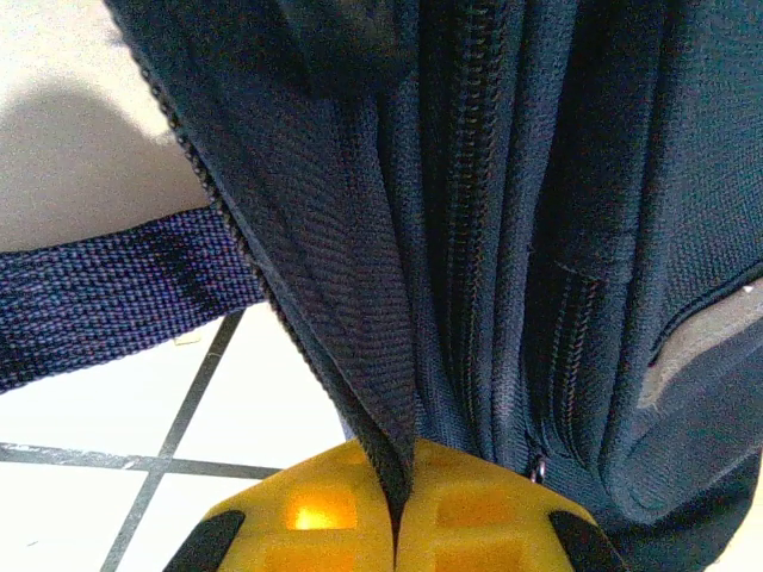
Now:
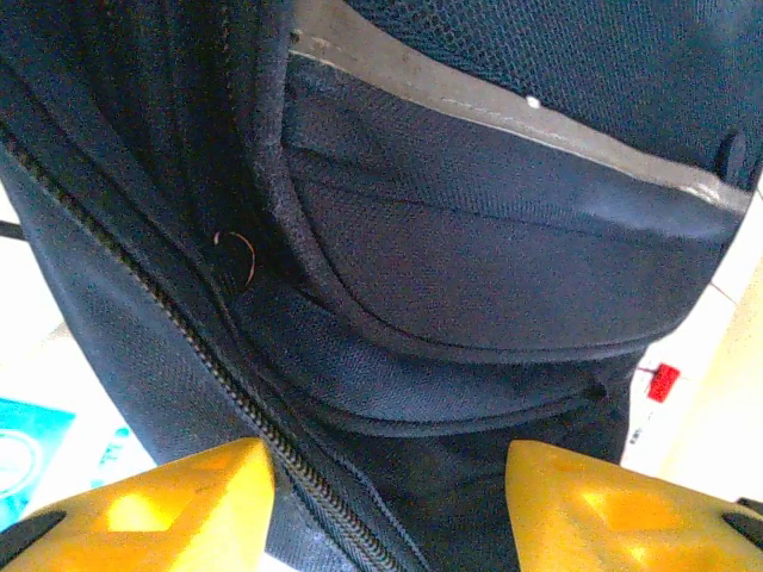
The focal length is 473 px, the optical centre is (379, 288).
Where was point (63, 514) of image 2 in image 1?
on the gripper
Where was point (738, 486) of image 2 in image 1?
out of view
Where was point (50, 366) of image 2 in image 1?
out of view
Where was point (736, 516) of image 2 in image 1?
on the gripper
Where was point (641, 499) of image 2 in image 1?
on the gripper
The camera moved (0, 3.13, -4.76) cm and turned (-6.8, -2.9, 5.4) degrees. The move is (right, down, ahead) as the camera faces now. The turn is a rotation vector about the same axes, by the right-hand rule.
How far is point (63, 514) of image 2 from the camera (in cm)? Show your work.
Same point in image 1: it moves with the camera, so can't triangulate
Depth ≈ 6.2 cm
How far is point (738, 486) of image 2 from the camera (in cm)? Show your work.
Same point in image 1: out of view, so can't triangulate
Depth ≈ 56.2 cm
